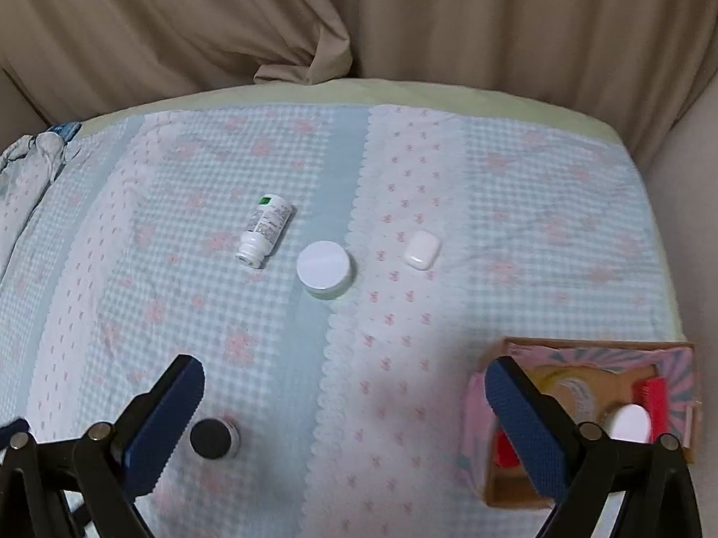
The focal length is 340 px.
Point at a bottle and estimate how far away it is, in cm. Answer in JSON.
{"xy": [262, 233], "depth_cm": 46.1}
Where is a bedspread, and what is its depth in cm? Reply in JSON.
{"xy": [343, 495], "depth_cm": 33.3}
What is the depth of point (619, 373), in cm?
32.1
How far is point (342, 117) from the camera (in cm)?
59.7
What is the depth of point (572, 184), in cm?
47.2
